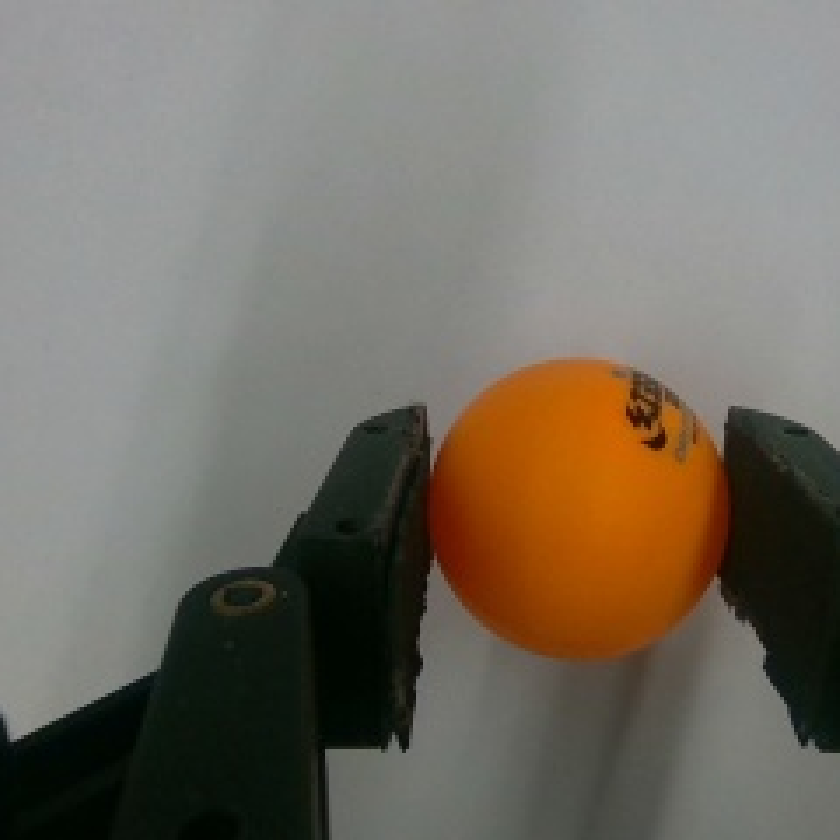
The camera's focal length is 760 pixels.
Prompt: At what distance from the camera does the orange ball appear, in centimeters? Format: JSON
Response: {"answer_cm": 7.9}

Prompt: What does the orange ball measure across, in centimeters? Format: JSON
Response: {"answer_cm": 3.4}

